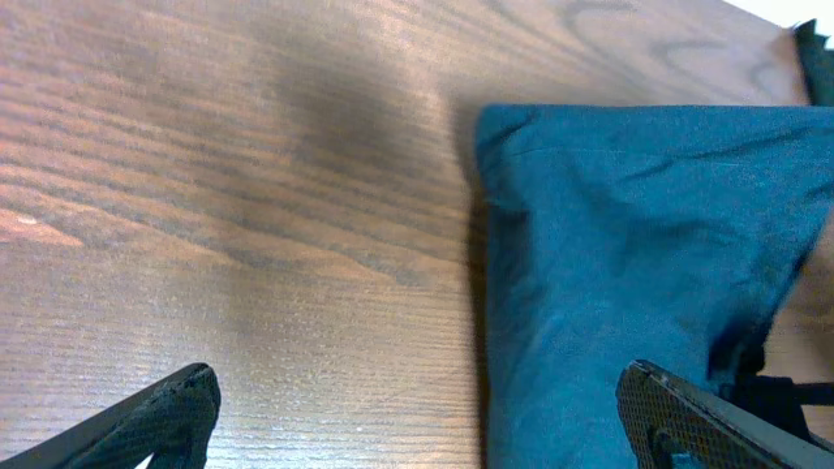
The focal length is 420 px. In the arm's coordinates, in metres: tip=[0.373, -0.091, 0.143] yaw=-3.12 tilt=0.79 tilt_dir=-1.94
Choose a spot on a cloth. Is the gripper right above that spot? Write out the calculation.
Cloth: pixel (658, 202)
Spot straight below the gripper: (317, 361)
Gap right in the picture ≈ 0.240 m
Gap up in the picture ≈ 0.116 m
Picture right, in the arm's axes = (cos(yaw), sin(yaw)) = (cos(-3.12), sin(-3.12)) = (-1.000, -0.022)
Picture up, in the arm's axes = (-sin(yaw), cos(yaw)) = (0.022, -1.000)
Move = gap right · picture right + gap up · picture up = 0.240 · (-1.000, -0.022) + 0.116 · (0.022, -1.000) = (-0.237, -0.121) m
New position = tip + move = (0.373, -0.091) + (-0.237, -0.121) = (0.136, -0.212) m
Distance to move = √((-0.237)² + (-0.121)²) = 0.266 m
Lined up (within 0.02 m)? 0.266 ≥ 0.02, so no
